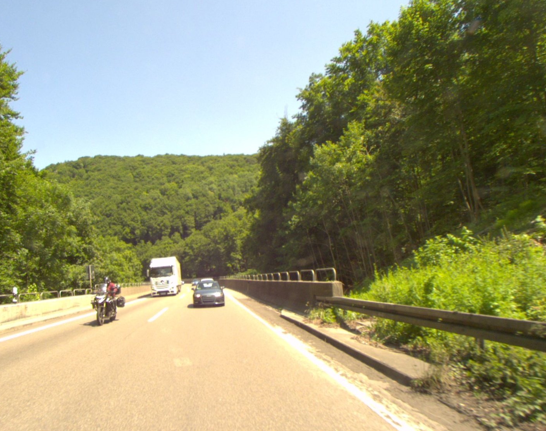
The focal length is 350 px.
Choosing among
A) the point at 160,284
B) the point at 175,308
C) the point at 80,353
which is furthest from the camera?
the point at 160,284

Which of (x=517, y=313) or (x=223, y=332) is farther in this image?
(x=223, y=332)

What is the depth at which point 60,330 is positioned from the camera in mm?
11182

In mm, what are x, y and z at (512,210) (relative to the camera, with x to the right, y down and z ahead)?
(11844, -4, 20959)

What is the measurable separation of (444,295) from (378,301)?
6.50 ft

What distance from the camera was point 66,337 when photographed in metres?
9.65

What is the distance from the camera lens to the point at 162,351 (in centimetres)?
739

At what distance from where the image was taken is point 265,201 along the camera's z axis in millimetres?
66761

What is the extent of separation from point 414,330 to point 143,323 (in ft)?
32.7

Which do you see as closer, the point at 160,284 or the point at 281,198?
the point at 160,284

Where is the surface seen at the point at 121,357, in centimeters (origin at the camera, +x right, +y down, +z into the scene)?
(-331, 303, 681)

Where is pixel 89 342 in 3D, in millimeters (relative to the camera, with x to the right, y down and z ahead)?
(-5110, 3444, 8616)

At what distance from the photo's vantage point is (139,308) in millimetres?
20078

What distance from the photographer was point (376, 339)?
23.2 ft

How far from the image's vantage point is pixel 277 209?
212 feet

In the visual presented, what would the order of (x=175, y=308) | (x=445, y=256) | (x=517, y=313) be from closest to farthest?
(x=517, y=313)
(x=445, y=256)
(x=175, y=308)

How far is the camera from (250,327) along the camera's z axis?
10493 mm

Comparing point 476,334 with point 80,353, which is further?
point 80,353

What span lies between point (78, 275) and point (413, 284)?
1330 inches

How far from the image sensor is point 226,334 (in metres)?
9.32

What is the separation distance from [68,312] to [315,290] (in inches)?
532

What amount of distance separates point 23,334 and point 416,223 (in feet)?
155

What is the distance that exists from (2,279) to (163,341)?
16130mm
